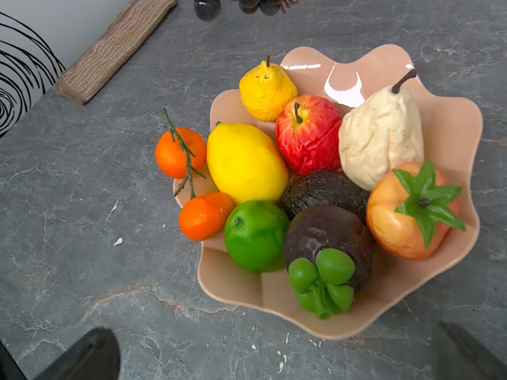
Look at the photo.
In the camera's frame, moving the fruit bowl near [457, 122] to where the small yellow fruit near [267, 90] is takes 14.8 cm left, 3.1 cm up and 5.3 cm forward.
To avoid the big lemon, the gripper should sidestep right.
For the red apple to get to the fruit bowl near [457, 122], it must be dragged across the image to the right.
